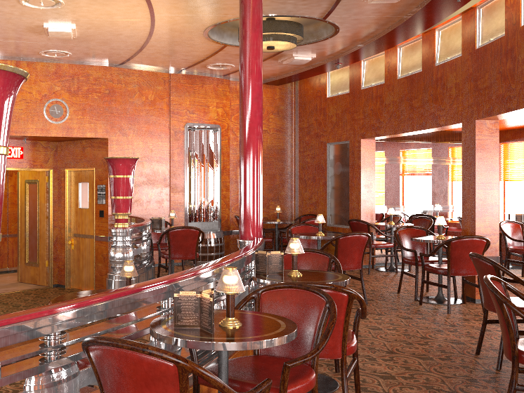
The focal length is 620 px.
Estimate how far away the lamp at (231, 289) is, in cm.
269.8
